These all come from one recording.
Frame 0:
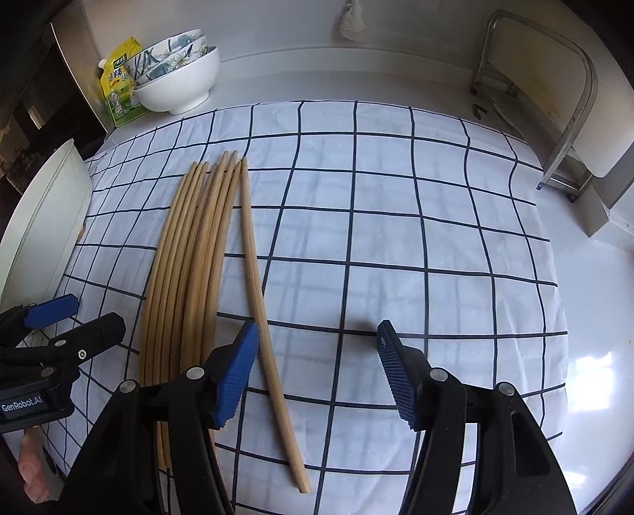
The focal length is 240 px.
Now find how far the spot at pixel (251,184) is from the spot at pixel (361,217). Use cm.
8.9 cm.
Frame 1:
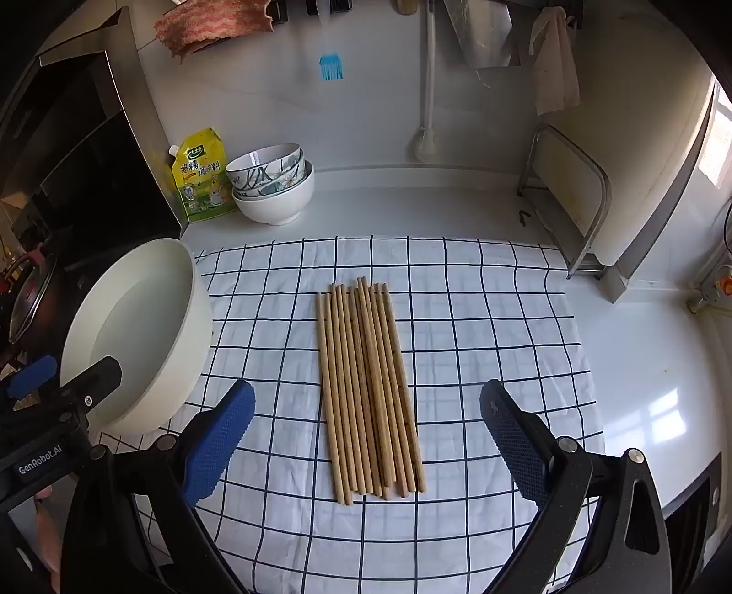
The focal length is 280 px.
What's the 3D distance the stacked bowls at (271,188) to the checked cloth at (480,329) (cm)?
32.9 cm.
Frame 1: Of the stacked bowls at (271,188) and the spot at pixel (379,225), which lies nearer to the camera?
The stacked bowls at (271,188).
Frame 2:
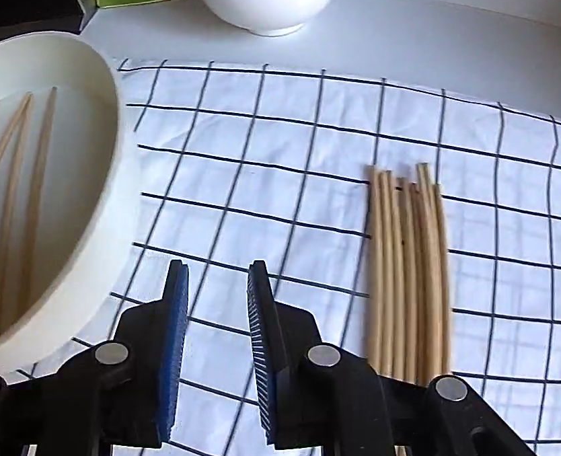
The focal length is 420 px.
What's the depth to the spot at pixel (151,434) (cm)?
6.6 cm.
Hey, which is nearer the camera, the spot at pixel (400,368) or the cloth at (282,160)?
The spot at pixel (400,368).
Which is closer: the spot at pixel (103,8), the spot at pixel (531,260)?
The spot at pixel (531,260).
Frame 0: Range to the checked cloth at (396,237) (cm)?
14.7 cm.
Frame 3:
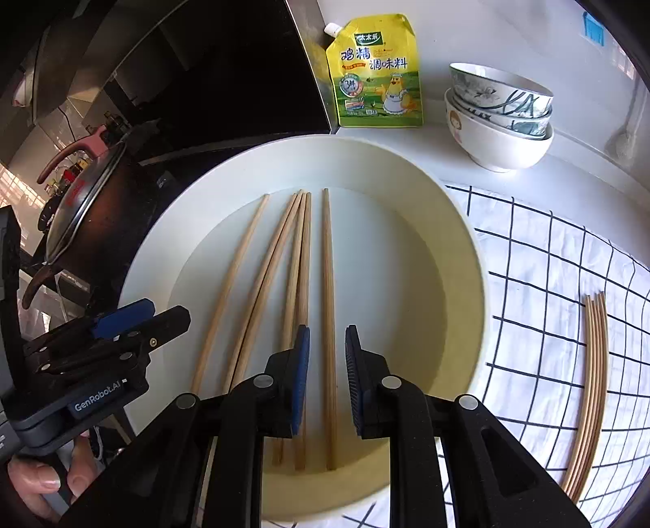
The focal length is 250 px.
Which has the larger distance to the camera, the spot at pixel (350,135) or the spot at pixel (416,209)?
The spot at pixel (350,135).
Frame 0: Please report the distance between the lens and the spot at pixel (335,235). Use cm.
15.1 cm.
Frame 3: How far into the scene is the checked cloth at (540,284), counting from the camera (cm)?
16.6 cm.
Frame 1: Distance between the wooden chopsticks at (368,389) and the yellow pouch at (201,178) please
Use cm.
48.6 cm.
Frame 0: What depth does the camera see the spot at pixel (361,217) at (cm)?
15.5 cm.
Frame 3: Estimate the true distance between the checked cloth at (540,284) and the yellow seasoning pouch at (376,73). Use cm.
32.2 cm.
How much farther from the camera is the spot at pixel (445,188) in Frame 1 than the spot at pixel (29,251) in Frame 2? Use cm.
22.2 cm.
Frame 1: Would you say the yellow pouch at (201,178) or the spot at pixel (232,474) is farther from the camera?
The yellow pouch at (201,178).
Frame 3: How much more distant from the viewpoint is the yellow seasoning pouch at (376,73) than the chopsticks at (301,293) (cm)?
5.7 cm.
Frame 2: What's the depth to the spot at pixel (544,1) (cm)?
33.3 cm.
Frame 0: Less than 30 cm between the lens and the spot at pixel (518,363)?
Yes.
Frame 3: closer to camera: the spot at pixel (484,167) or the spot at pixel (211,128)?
The spot at pixel (484,167).
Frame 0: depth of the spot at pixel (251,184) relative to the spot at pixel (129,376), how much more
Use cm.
5.6 cm.
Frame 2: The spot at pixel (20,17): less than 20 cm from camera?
No.
